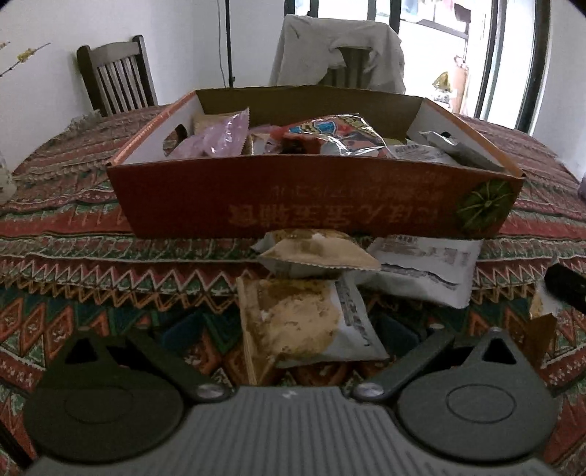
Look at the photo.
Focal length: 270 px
### What depth would a depth sensor at the camera report for the draped chair at pixel (337, 55)? Use cm. Number only.
88.5

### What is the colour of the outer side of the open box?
Reddish brown

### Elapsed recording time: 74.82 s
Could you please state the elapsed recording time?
The elapsed recording time is 74.82 s.

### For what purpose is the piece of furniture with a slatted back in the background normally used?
It is normally used for sitting on.

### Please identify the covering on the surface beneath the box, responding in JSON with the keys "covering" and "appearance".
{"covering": "tablecloth", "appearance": "patterned"}

